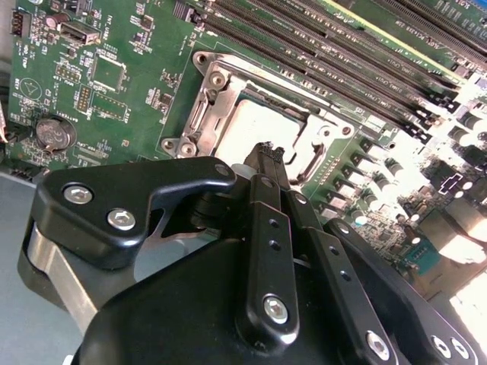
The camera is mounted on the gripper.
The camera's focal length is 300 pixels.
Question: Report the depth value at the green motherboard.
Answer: about 17.1 cm

